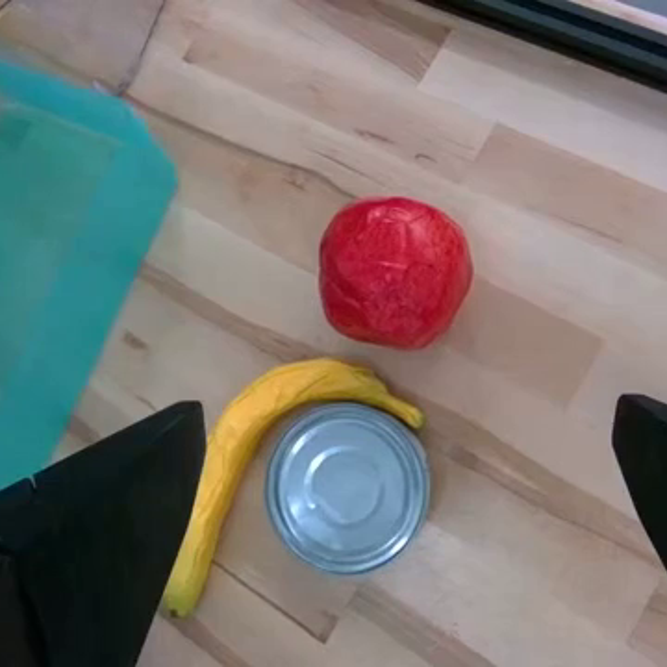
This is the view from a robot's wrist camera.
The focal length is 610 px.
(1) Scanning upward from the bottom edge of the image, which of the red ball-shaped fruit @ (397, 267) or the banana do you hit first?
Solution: the banana
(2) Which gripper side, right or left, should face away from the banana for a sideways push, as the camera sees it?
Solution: right
